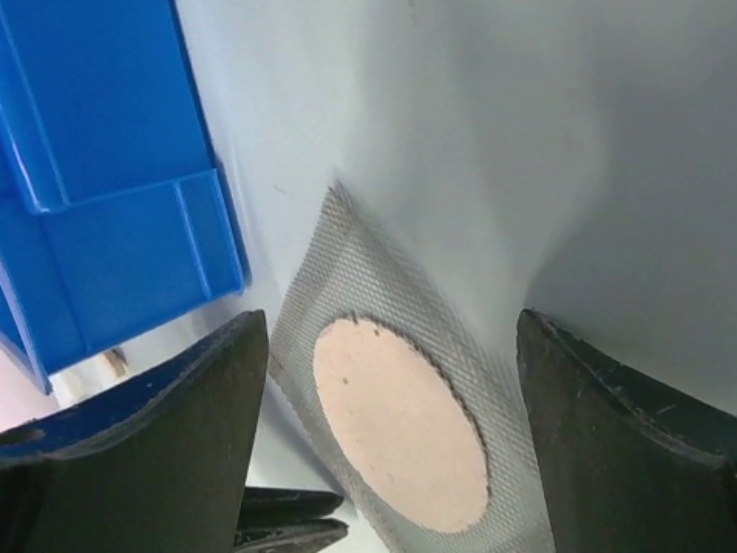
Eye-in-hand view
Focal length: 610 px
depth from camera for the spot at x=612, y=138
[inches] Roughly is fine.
About 4 in.

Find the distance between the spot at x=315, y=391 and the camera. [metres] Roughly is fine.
About 0.25 m.

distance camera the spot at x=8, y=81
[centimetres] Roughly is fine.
About 18 cm.

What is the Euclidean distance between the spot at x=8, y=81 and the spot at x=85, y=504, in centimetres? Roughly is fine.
About 16 cm.

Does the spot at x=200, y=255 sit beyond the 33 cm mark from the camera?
No.

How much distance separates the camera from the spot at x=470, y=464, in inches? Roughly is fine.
About 7 in.

